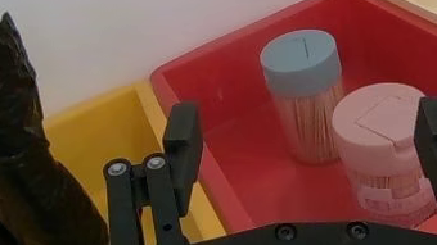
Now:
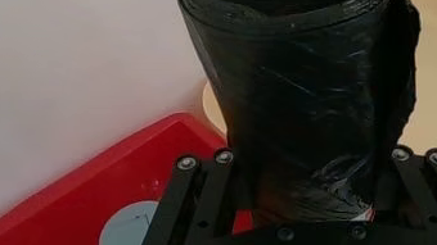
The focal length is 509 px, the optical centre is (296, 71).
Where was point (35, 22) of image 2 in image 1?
out of view
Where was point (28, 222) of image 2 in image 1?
[209, 57]
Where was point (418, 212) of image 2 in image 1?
on the gripper
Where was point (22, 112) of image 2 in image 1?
out of view
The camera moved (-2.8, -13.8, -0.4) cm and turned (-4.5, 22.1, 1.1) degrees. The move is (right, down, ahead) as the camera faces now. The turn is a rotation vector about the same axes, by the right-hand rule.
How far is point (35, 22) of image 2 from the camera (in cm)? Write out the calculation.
Same point in image 1: out of view, so can't triangulate
Depth by eye ≈ 30.8 cm
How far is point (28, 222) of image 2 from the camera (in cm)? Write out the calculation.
Same point in image 1: (209, 57)
Lens distortion: small
Corrected for the turn = (209, 57) rotated by (4.5, -22.1, -1.1) degrees = (-22, 15)
Disparity in y = 15 - 222 = -207 px
Pixels from centre = 15 - 71 = -56 px
Depth = (focal length * move down - pixels from centre * move ahead) / disparity = (509 * (-13.8) - (-56) * (-0.4)) / (-207) = (-7024.2 - 22.4) / (-207) = -7046.6 / (-207) = 34.0 cm
